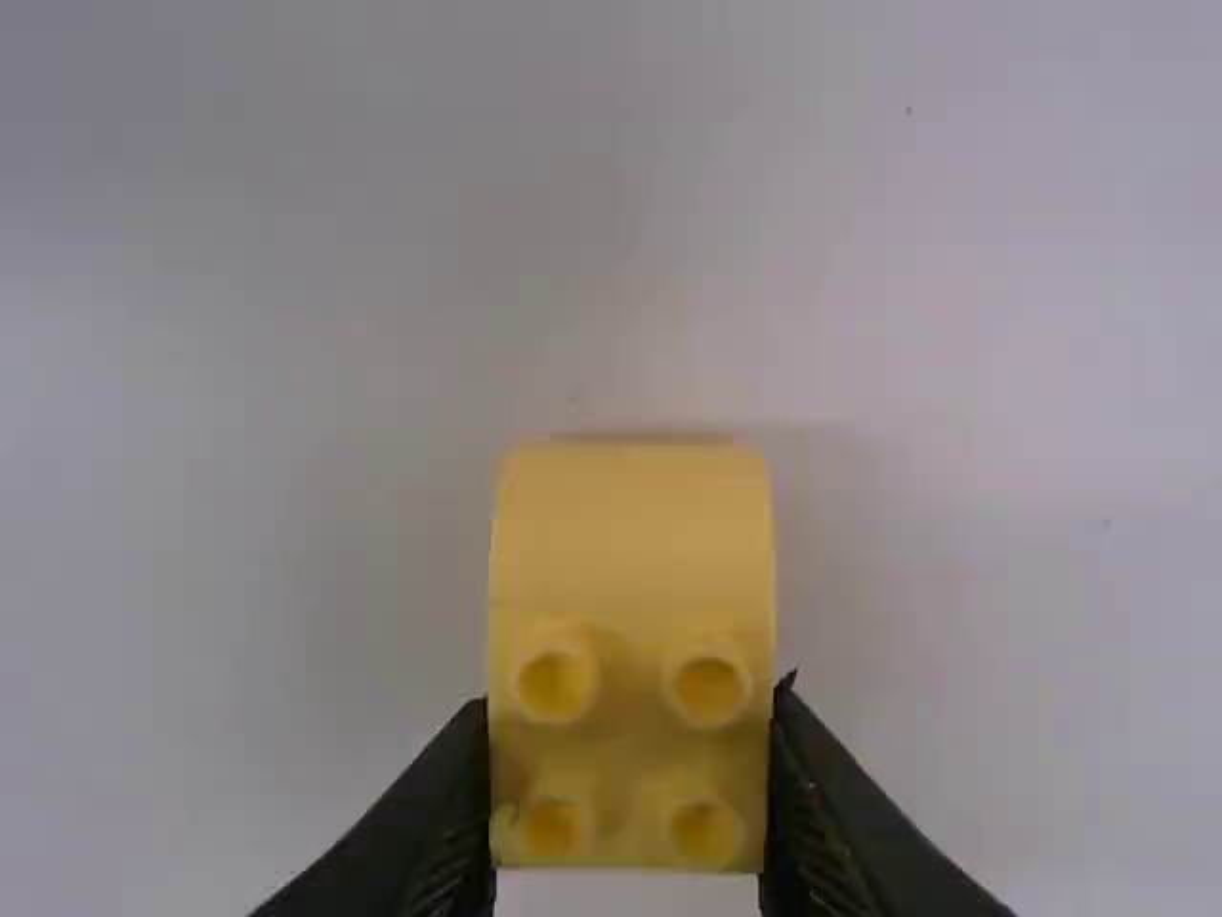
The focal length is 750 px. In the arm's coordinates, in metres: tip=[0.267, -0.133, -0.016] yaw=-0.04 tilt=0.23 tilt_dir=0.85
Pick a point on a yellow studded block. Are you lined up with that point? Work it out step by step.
Yellow studded block: pixel (634, 575)
Spot straight below the gripper: (631, 736)
Gap right in the picture: about 0.000 m
Gap up in the picture: about 0.024 m
Picture right, in the arm's axes = (cos(yaw), sin(yaw)) = (cos(-0.04), sin(-0.04)) = (0.999, -0.040)
Picture up, in the arm's axes = (-sin(yaw), cos(yaw)) = (0.040, 0.999)
Move = gap right * picture right + gap up * picture up = 0.000 * (0.999, -0.040) + 0.024 * (0.040, 0.999) = (0.001, 0.024) m
Goal = tip + move = (0.267, -0.133) + (0.001, 0.024) = (0.268, -0.109) m
Length of the move = sqrt(0.001^2 + 0.024^2) = 0.024 m
Lined up (within 0.02 m)? 0.024 >= 0.02, so no
